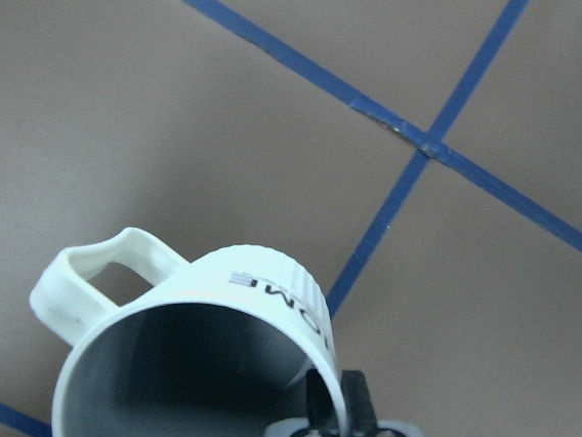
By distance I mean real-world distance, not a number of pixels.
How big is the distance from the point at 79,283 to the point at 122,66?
14.0 centimetres

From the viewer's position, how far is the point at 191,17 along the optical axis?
0.251 metres

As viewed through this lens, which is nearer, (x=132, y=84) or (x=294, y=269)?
(x=294, y=269)

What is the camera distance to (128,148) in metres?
0.251

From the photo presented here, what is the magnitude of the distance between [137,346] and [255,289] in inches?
2.69

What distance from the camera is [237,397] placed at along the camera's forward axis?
0.679 ft

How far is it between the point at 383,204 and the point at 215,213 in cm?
9.4

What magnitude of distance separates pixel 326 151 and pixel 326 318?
11.1 centimetres

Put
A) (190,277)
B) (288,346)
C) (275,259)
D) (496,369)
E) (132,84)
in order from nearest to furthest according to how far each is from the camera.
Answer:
1. (190,277)
2. (275,259)
3. (288,346)
4. (132,84)
5. (496,369)

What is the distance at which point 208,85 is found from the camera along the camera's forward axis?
25.4 centimetres

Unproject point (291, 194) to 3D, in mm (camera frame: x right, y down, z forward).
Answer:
(0, -13, 262)

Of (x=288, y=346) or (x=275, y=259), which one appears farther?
(x=288, y=346)

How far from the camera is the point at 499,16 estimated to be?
0.268 metres

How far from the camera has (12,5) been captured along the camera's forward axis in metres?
0.241

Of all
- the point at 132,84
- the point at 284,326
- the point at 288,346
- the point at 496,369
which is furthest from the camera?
the point at 496,369

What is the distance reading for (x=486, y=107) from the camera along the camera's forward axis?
270mm

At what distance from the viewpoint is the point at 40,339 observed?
252 mm

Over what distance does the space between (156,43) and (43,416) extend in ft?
0.681

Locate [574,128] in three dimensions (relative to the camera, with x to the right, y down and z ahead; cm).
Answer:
(16.5, -5.2, 27.7)

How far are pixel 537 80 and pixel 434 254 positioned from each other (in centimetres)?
11.6

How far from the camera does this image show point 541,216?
0.912 ft

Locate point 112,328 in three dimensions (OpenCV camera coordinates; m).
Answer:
(-0.052, 0.032, 0.137)

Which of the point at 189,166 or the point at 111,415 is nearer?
the point at 111,415
